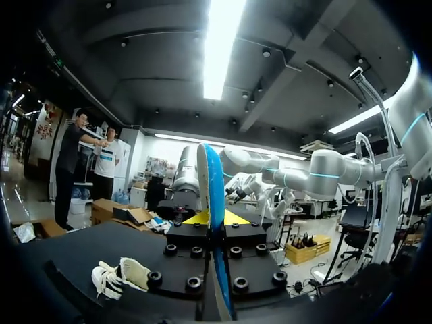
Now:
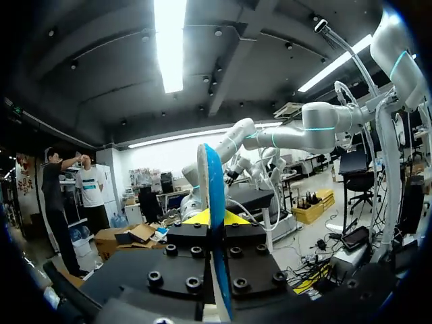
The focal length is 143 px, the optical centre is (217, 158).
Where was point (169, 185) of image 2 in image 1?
hidden
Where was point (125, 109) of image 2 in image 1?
[162, 99]
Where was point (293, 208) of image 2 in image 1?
[287, 244]
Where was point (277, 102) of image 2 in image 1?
[307, 137]
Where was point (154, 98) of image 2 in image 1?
[192, 98]
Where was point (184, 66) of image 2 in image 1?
[228, 77]
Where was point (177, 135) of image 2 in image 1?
[203, 139]
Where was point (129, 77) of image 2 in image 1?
[172, 71]
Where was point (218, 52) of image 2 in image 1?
[263, 72]
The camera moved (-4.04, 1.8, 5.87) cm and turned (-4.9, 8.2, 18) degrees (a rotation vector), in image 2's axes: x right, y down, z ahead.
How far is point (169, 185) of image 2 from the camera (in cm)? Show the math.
Match in image 1: hidden, so can't triangulate
Depth by eye ≈ 436.2 cm
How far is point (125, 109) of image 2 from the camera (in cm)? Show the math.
Match in image 1: (162, 99)
Lens distortion: too large to triangulate
Depth by eye ≈ 338.2 cm
